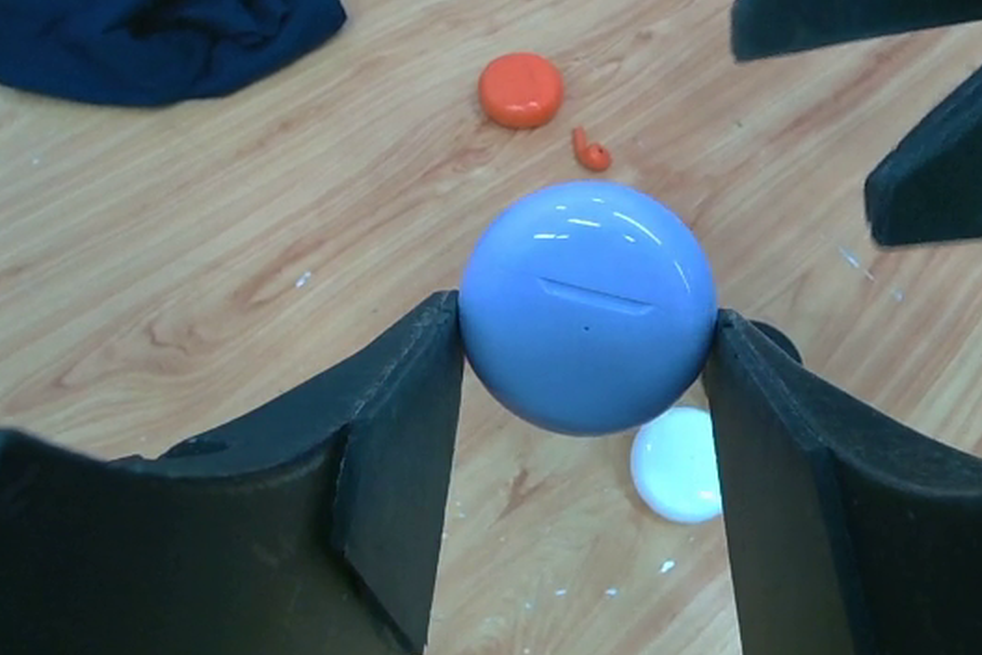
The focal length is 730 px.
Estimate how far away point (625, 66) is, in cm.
45.8
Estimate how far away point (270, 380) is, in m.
0.332
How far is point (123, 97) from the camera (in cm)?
39.3
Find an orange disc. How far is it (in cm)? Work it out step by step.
Position in the image: (517, 82)
Opposite edges: (478, 90), (562, 90)
Span in pixels = 562 − 478 = 84 px
Actual span ≈ 4.8 cm
Distance from the camera = focal length × actual span / span in pixels = 730 × 4.8 / 84 = 41.7 cm
